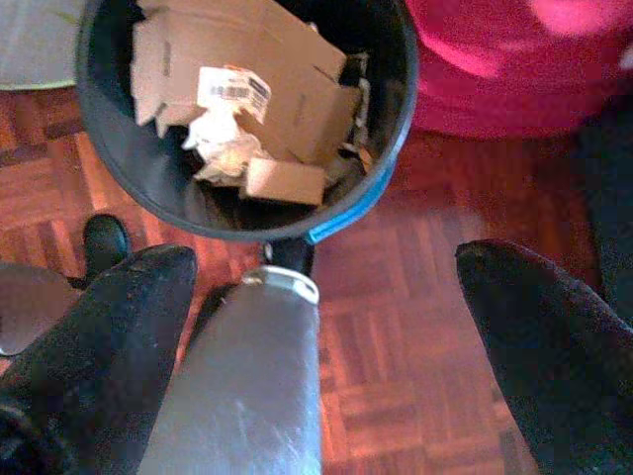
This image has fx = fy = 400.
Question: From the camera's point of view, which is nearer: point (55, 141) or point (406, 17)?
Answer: Point (406, 17) is closest.

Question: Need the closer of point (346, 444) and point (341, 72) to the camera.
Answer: Point (341, 72) is nearer the lens.

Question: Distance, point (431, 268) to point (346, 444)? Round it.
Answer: Somewhere around 13 in.

